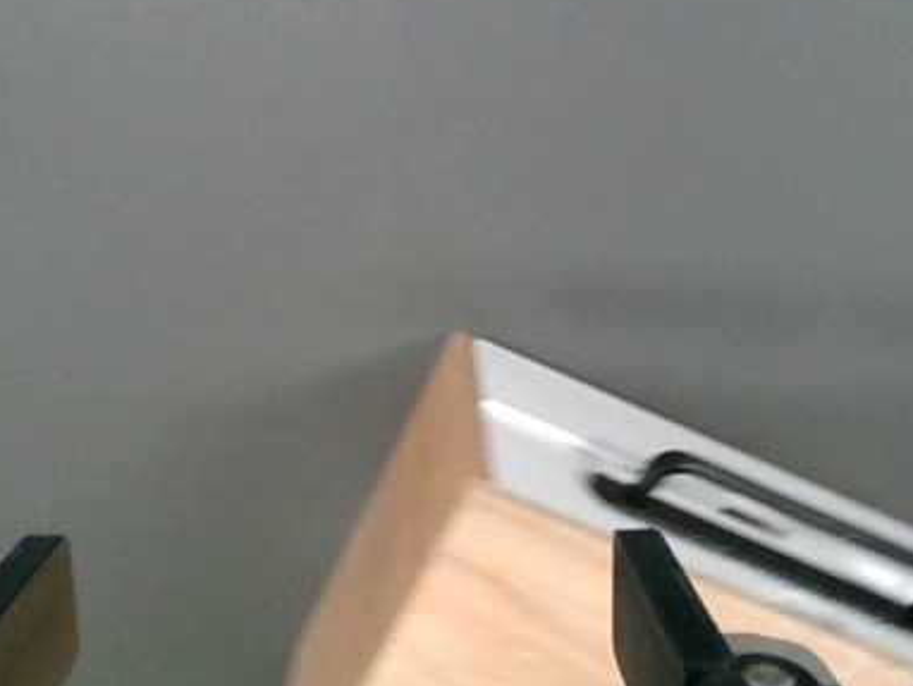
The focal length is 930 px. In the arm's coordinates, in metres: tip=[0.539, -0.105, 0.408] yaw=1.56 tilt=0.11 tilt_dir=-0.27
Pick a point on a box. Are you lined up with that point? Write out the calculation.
Box: pixel (589, 663)
Going straight down, the gripper lands at: (405, 214)
Error right in the image ≈ 0.082 m
Error up in the image ≈ -0.165 m
Image right, in the arm's axes = (cos(yaw), sin(yaw)) = (cos(1.56), sin(1.56)) = (0.011, 1.000)
Image up, in the arm's axes = (-sin(yaw), cos(yaw)) = (-1.000, 0.011)
Move = error right * image right + error up * image up = 0.082 * (0.011, 1.000) + (-0.165) * (-1.000, 0.011) = (0.166, 0.080) m
Goal = tip + move = (0.539, -0.105) + (0.166, 0.080) = (0.705, -0.025) m
Distance to move = sqrt(0.166^2 + 0.080^2) = 0.184 m
Lined up (within 0.02 m)? 0.184 >= 0.02, so no
